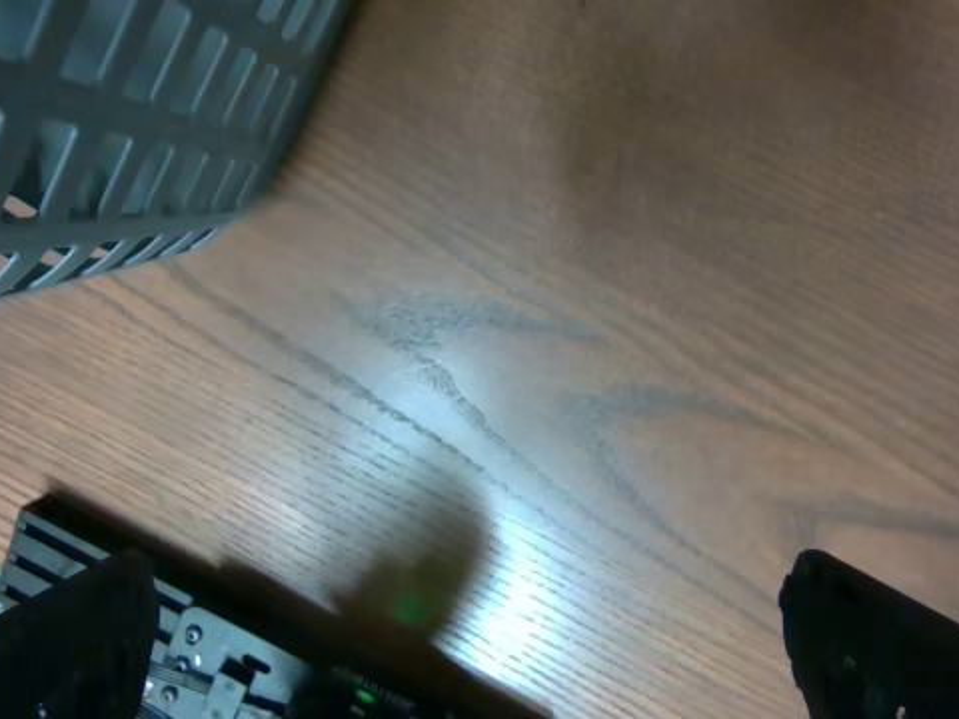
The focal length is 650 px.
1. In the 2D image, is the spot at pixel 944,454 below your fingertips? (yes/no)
No.
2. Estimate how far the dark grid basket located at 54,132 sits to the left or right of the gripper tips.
Best guess: 3.8 inches left.
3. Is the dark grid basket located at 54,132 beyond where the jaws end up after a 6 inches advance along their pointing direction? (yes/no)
no
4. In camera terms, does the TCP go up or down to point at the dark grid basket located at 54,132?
Head up to aim at the dark grid basket located at 54,132.
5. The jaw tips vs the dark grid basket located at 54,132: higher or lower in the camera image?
The jaw tips are lower in the camera image.
